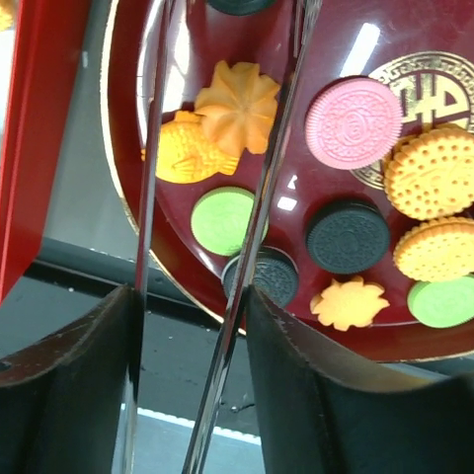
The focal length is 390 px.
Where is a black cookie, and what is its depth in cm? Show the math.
Pixel: (349, 232)
Endpoints: (310, 255), (383, 219)
Span in pixels = sqrt((383 - 310)**2 + (255 - 219)**2) = 81 px
Physical span ~ 4.4 cm
Depth = focal length * physical span / span in pixels = 390 * 4.4 / 81 = 21.2 cm
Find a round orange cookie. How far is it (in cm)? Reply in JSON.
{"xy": [438, 173], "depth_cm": 19.2}
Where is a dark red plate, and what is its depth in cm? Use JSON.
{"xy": [442, 54], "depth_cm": 17.4}
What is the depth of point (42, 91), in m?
0.17
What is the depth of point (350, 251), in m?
0.22
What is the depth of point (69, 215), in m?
0.25
